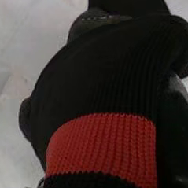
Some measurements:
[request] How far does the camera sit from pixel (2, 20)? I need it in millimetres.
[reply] About 659 millimetres from the camera.
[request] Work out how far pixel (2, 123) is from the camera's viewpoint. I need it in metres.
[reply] Close to 0.650 metres.
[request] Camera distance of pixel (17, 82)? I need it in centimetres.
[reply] Approximately 65.5 centimetres.
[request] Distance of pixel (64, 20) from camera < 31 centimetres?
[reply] no
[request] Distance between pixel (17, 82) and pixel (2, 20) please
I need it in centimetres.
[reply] That's roughly 13.5 centimetres.
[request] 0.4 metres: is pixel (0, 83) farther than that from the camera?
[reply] yes
